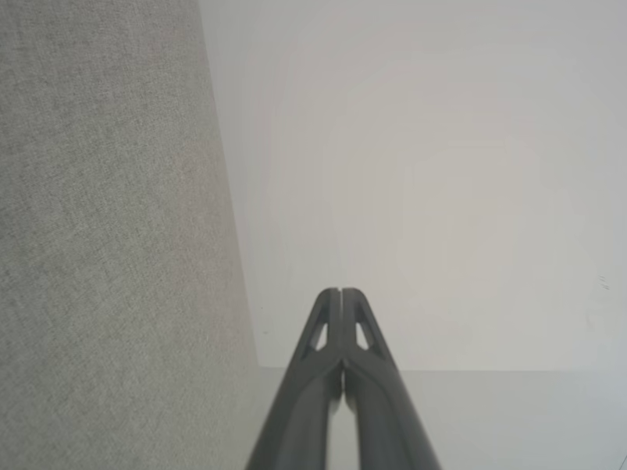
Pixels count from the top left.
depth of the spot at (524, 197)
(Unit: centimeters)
The depth is 50.1 cm.
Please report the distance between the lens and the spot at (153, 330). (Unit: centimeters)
Approximately 24.7 cm.
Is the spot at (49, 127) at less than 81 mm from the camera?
No.
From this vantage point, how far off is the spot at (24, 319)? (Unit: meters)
The depth is 0.160 m.
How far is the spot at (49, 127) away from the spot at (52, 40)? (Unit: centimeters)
That's roughly 4.0 cm.
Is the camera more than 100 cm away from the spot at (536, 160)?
No.
